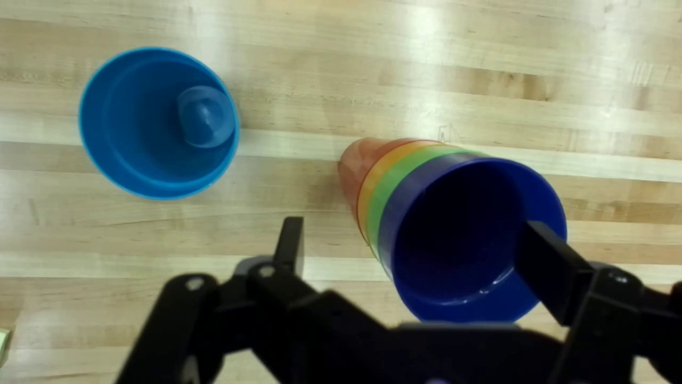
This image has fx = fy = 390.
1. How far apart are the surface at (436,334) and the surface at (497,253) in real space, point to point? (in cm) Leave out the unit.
15.2
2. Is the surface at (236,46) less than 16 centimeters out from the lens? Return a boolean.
False
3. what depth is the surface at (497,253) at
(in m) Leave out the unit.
0.227
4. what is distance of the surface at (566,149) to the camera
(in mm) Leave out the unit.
440
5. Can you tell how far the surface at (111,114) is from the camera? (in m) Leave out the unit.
0.245
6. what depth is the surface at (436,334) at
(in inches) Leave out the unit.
3.6
